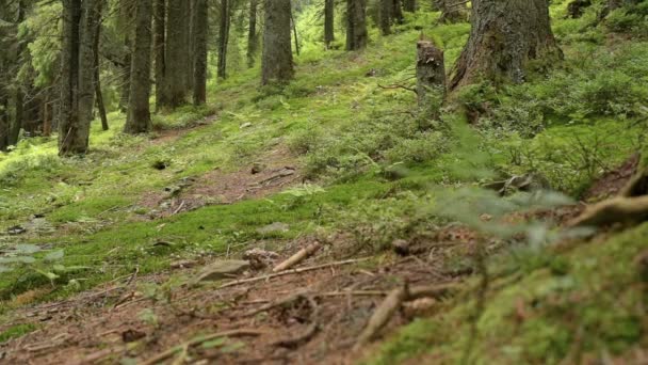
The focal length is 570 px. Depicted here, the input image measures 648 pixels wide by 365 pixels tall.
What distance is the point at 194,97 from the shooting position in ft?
61.8

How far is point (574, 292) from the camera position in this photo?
5.84 feet

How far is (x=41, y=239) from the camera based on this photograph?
23.8 ft

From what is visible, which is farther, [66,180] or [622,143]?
[66,180]

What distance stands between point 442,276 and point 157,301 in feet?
6.50

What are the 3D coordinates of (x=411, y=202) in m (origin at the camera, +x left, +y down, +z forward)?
(-0.64, 0.14, 4.12)

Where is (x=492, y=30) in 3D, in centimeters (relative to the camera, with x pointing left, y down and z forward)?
(-237, -213, 802)

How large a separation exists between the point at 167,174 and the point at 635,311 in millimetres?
10191

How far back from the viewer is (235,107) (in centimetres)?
1730

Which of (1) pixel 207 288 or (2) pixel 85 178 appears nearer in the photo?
(1) pixel 207 288

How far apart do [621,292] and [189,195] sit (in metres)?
7.83

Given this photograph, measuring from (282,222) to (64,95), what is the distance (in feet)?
36.0

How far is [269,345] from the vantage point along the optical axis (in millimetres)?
2531

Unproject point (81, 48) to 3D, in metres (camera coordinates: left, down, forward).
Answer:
(6.14, -3.38, 14.44)

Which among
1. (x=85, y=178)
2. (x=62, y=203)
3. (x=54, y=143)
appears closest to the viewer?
(x=62, y=203)

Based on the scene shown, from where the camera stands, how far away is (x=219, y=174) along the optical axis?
10195mm

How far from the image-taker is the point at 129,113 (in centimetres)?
1689

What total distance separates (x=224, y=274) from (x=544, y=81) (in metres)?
5.59

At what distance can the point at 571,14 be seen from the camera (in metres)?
14.4

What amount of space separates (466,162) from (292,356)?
2.38m

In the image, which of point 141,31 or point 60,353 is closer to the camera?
point 60,353

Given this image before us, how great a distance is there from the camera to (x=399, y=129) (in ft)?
26.8

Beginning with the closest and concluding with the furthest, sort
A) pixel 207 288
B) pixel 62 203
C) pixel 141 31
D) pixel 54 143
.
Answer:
pixel 207 288
pixel 62 203
pixel 141 31
pixel 54 143
